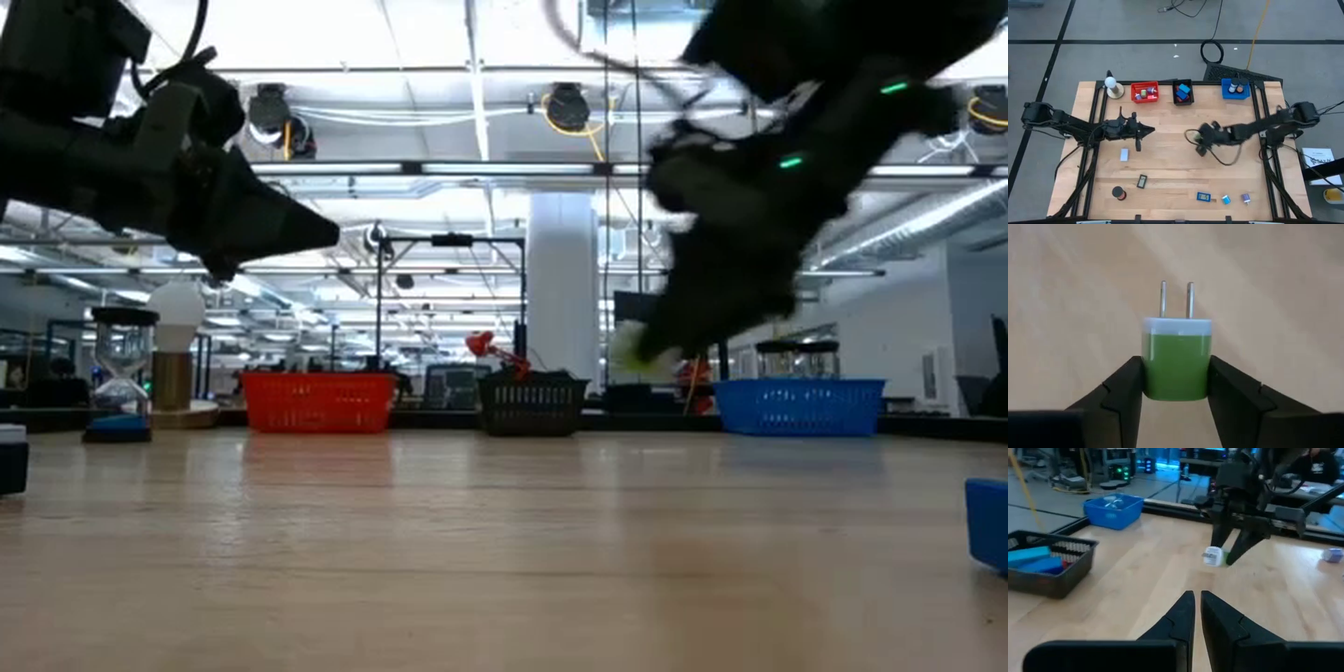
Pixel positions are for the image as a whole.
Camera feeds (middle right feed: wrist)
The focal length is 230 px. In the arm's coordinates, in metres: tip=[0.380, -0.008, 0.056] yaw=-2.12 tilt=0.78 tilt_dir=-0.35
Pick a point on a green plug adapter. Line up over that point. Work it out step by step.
Green plug adapter: pixel (1176, 362)
Going straight down, the gripper lands at: (1173, 364)
Offset right in the image ≈ 0.003 m
Offset up in the image ≈ -0.003 m
Image right, in the arm's axes = (cos(yaw), sin(yaw)) = (cos(-2.12), sin(-2.12)) = (-0.522, -0.853)
Image up, in the arm's axes = (-sin(yaw), cos(yaw)) = (0.853, -0.522)
Move = offset right × image right + offset up × image up = 0.003 × (-0.522, -0.853) + (-0.003) × (0.853, -0.522) = (-0.004, -0.001) m
New position = tip + move = (0.380, -0.008) + (-0.004, -0.001) = (0.376, -0.009) m
Distance to move = √((-0.004)² + (-0.001)²) = 0.004 m
Already lined up (within 0.02 m)? 0.004 < 0.02, so yes
